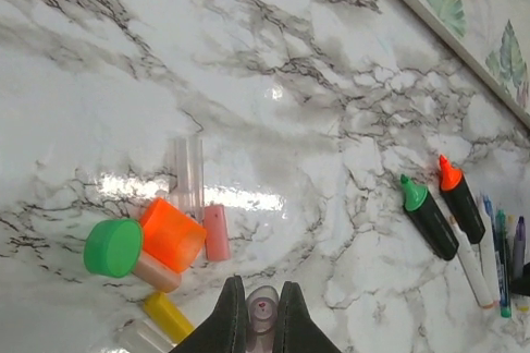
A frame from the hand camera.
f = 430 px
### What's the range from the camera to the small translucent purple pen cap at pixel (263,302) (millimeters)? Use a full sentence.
The range from the camera to the small translucent purple pen cap at pixel (263,302) is 121 millimeters.

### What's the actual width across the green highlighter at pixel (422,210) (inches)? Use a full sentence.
Width-wise, the green highlighter at pixel (422,210) comes in at 0.9 inches.

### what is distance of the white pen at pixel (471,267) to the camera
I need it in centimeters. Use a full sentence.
The white pen at pixel (471,267) sits 40.4 centimeters from the camera.

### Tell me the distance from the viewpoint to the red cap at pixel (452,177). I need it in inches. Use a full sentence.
Seen from the camera, the red cap at pixel (452,177) lies at a depth of 14.6 inches.

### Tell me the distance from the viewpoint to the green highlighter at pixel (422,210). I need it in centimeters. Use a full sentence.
The camera sees the green highlighter at pixel (422,210) at a depth of 34.1 centimeters.

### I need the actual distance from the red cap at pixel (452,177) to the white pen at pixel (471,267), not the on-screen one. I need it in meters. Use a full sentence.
The 3D distance between the red cap at pixel (452,177) and the white pen at pixel (471,267) comes to 0.093 meters.

